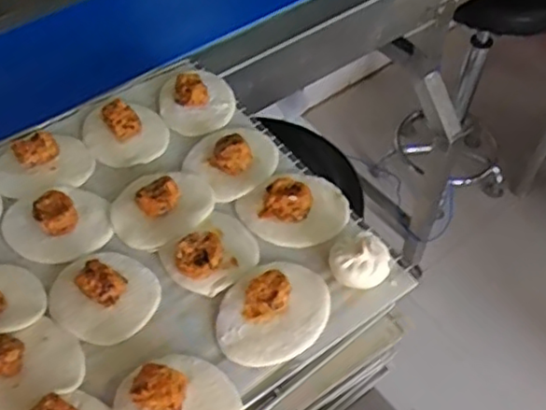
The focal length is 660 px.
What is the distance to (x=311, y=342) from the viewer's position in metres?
0.575

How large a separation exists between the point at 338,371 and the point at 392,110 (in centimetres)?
164.0

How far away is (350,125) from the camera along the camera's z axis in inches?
84.12

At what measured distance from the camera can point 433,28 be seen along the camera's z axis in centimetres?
111.0

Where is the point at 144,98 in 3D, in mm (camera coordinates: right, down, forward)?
(-150, -124, 757)

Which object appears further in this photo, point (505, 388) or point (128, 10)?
point (505, 388)

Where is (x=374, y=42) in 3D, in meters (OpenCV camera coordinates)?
(0.156, -0.250, 1.022)

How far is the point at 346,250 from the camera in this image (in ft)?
1.953

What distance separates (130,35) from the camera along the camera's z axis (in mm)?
975

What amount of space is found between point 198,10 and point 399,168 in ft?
2.933

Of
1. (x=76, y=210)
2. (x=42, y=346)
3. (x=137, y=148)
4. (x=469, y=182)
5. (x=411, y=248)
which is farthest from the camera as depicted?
(x=469, y=182)

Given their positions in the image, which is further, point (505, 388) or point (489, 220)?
point (489, 220)

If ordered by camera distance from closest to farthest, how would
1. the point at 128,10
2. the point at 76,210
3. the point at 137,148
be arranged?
the point at 76,210
the point at 137,148
the point at 128,10

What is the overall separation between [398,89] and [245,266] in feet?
5.246

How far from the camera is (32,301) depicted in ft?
1.905

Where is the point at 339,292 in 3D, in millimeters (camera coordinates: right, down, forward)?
(61, 81, 610)

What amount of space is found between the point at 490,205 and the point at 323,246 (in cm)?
127.6

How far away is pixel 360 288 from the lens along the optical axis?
23.59 inches

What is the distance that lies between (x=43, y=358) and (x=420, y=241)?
107.4cm

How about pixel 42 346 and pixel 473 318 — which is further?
pixel 473 318

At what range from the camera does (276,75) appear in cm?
93.2

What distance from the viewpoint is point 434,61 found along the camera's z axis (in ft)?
3.930

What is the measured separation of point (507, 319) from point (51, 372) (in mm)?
1355
